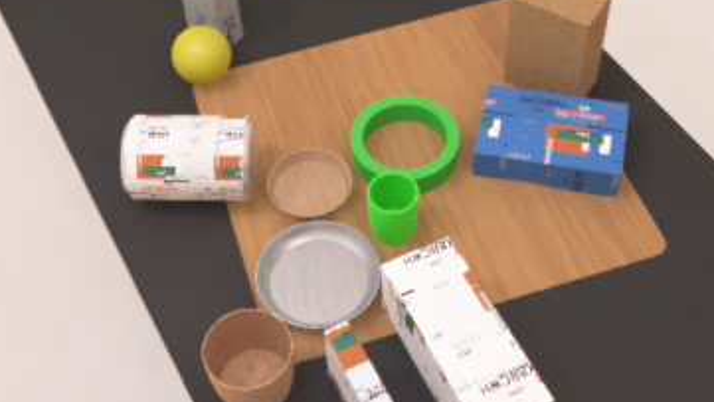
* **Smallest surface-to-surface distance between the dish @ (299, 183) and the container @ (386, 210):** 2.7cm
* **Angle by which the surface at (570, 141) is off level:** 0 deg
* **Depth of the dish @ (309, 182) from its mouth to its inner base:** 1.0cm
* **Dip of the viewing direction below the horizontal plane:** 54 deg
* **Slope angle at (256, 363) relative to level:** 0 deg
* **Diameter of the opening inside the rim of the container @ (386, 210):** 3.9cm
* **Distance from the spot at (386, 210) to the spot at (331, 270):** 7.3cm
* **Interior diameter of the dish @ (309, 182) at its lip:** 7.2cm
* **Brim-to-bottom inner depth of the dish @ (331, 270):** 1.2cm
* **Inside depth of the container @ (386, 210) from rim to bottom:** 4.8cm
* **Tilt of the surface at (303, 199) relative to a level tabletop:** 0 deg
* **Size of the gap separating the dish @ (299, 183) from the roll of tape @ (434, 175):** 0.8cm
